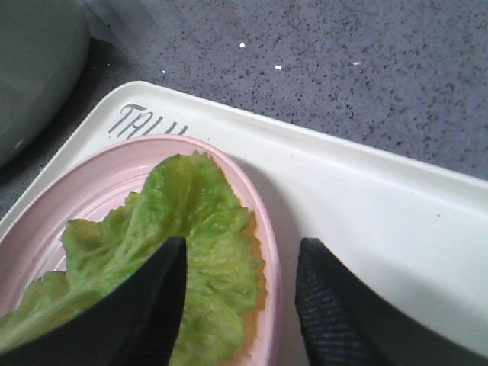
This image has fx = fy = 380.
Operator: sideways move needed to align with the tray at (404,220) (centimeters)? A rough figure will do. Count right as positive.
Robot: +7
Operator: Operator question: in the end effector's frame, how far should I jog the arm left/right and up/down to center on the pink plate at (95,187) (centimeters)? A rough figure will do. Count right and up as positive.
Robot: [-10, -3]
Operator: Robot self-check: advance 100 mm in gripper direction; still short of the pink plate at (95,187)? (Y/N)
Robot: Y
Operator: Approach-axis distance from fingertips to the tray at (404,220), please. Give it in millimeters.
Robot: 34
